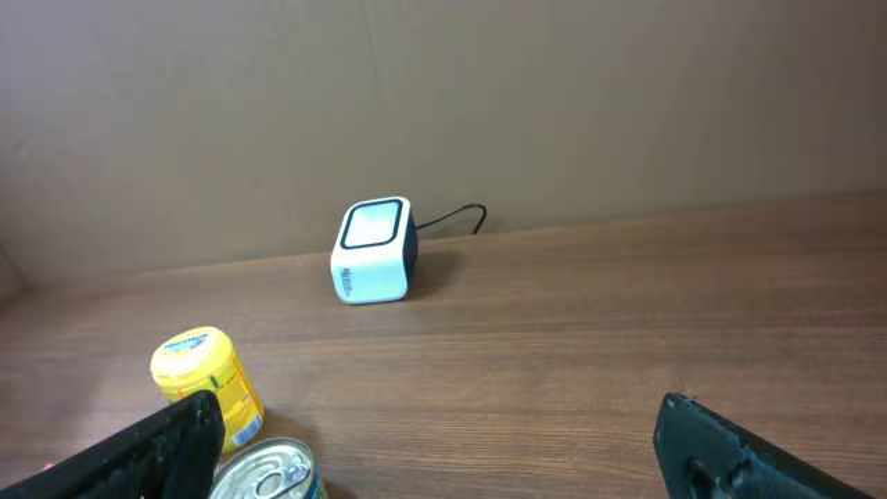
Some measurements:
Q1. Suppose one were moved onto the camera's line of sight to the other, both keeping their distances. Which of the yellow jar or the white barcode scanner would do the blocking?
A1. the yellow jar

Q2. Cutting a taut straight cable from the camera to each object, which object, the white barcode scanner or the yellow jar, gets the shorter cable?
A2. the yellow jar

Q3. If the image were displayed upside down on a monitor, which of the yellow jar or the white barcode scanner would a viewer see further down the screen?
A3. the white barcode scanner

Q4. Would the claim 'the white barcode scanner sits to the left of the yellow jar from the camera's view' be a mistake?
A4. yes

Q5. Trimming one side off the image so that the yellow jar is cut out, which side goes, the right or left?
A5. left

